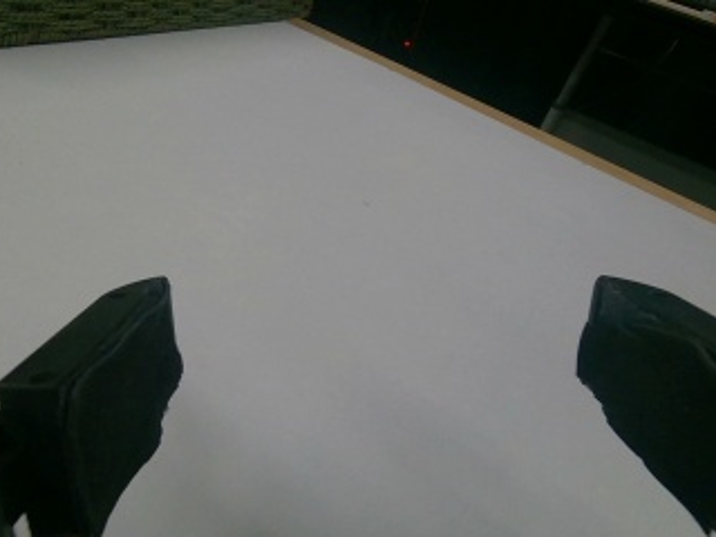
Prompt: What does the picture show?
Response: Two dark gripper fingers are open over an empty white tabletop with a tan edge, with a dark area beyond it and a green textured material at the top left.

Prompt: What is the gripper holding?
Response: The gripper isn't holding anything.

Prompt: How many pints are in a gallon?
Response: Eight pints

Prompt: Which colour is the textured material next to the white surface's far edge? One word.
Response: Green

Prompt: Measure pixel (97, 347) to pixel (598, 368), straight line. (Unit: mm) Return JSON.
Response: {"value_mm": 86}

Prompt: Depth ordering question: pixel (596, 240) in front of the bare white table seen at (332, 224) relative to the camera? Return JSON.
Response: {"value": false}

